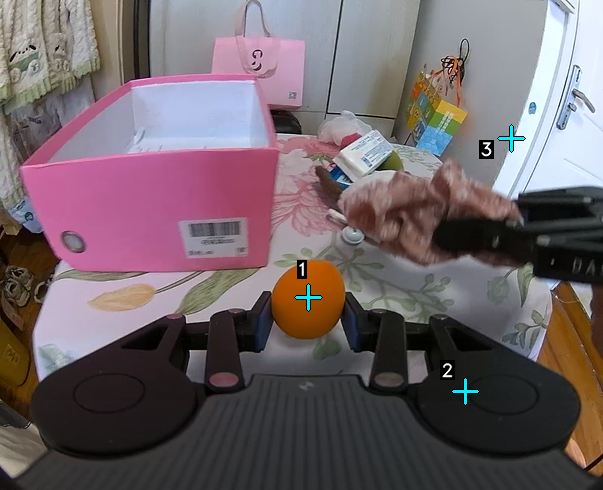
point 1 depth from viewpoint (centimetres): 13.0
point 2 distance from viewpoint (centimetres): 4.9
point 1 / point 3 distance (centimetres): 77.2
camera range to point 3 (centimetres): 58.0
